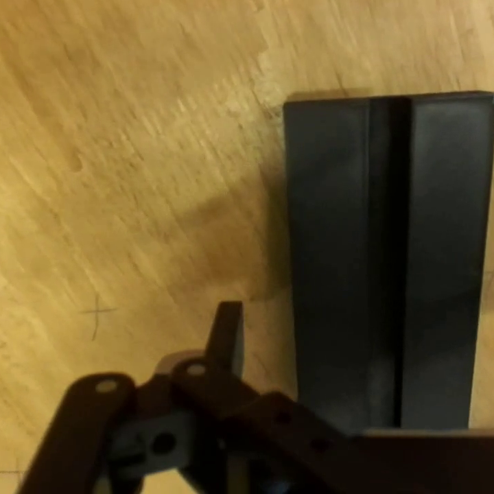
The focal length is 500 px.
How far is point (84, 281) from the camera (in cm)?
18.3
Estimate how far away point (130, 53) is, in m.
0.155
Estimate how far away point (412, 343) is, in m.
0.171
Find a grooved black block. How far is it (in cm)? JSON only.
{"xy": [390, 155], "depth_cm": 15.9}
